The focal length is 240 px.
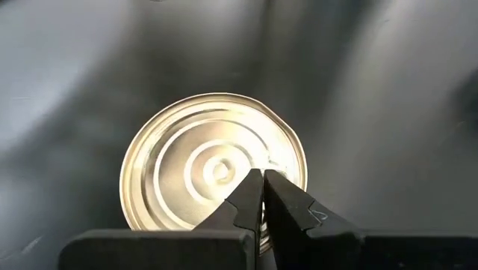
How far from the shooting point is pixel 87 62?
198mm

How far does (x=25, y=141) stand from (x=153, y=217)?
12.3cm

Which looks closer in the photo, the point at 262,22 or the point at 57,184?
the point at 57,184

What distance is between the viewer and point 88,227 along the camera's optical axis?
13.6 cm

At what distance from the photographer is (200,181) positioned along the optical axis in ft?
0.405

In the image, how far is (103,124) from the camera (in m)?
0.169

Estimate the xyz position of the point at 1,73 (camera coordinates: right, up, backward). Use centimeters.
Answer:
(-19.3, 5.1, -19.4)

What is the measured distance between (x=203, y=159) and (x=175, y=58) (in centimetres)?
11.1

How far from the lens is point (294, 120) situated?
0.549ft

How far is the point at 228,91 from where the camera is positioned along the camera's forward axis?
180mm

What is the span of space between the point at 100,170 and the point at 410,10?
0.956 ft

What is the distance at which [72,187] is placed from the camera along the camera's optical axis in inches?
5.79

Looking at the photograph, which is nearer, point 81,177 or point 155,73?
point 81,177

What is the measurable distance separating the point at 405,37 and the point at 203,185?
0.212 metres

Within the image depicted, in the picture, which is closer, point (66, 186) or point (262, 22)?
point (66, 186)

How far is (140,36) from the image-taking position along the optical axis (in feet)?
0.695

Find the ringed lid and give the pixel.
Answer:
(203,160)

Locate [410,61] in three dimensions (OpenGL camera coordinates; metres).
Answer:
(0.136, 0.060, -0.192)
